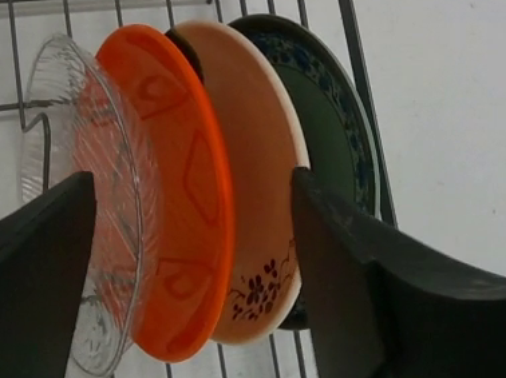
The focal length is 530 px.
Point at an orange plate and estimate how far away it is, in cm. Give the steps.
Position in the image: (147, 67)
Edges: (151, 28), (196, 351)
Size in the image = sqrt((196 - 151)**2 + (351 - 28)**2) = 326 px
Physical size ~ 13.0 cm
Depth = focal length * physical size / size in the image = 530 * 13.0 / 326 = 21.1 cm
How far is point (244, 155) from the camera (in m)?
0.224
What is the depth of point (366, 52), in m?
0.371
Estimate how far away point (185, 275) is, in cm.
21.4
